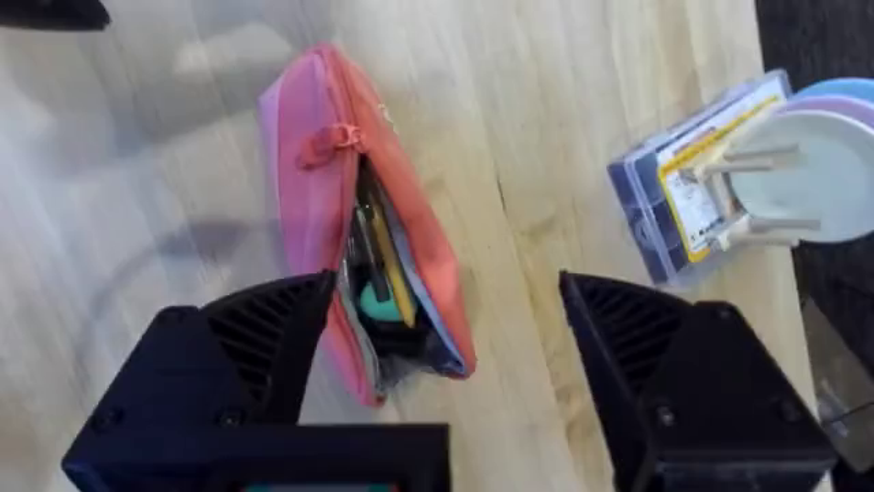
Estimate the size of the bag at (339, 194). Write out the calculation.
Physical size ≈ 22.2 cm
Edge pixels: (282, 74), (421, 366)
Apparent size = √((421 − 282)² + (366 − 74)²) = 323 px
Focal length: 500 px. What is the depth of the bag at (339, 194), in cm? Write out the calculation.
Depth = focal length × physical size ÷ apparent size = 500 × 22.2 ÷ 323 = 34.4 cm
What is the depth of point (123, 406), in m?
0.114
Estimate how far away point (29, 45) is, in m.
0.295
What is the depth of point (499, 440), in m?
0.429
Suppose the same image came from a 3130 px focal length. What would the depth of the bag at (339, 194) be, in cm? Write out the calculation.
Depth = focal length × physical size ÷ apparent size = 3130 × 22.2 ÷ 323 = 215.1 cm
